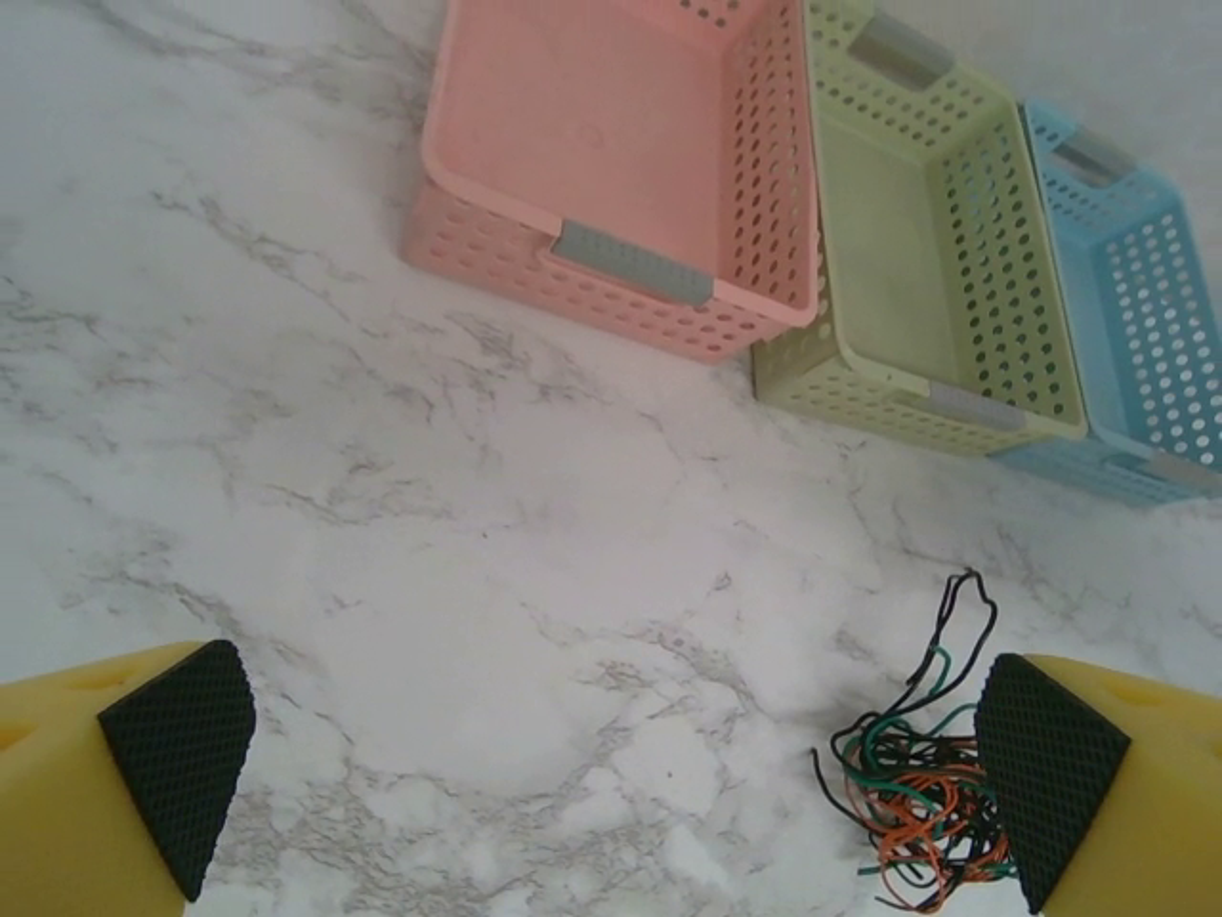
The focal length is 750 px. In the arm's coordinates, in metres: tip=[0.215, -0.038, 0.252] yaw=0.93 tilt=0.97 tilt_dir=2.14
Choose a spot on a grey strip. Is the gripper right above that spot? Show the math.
Grey strip: at (587, 247)
Where the gripper would land: (339, 726)
Gap right in the picture ≈ 0.066 m
Gap up in the picture ≈ 0.200 m
Picture right, in the arm's axes = (cos(yaw), sin(yaw)) = (cos(0.93), sin(0.93)) = (0.598, 0.802)
Picture up, in the arm's axes = (-sin(yaw), cos(yaw)) = (-0.802, 0.598)
Move = gap right × picture right + gap up × picture up = 0.066 × (0.598, 0.802) + 0.200 × (-0.802, 0.598) = (-0.121, 0.173) m
Goal = tip + move = (0.215, -0.038) + (-0.121, 0.173) = (0.094, 0.135) m
Distance to move = √((-0.121)² + 0.173²) = 0.211 m
Lined up (within 0.02 m)? 0.211 ≥ 0.02, so no
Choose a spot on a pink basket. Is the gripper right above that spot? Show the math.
Pink basket: at (621, 161)
Where the gripper would land: (339, 726)
Gap right in the picture ≈ 0.121 m
Gap up in the picture ≈ 0.337 m
Picture right, in the arm's axes = (cos(yaw), sin(yaw)) = (cos(0.93), sin(0.93)) = (0.598, 0.802)
Picture up, in the arm's axes = (-sin(yaw), cos(yaw)) = (-0.802, 0.598)
Move = gap right × picture right + gap up × picture up = 0.121 × (0.598, 0.802) + 0.337 × (-0.802, 0.598) = (-0.198, 0.299) m
Goal = tip + move = (0.215, -0.038) + (-0.198, 0.299) = (0.017, 0.261) m
Distance to move = √((-0.198)² + 0.299²) = 0.359 m
Lined up (within 0.02 m)? 0.359 ≥ 0.02, so no
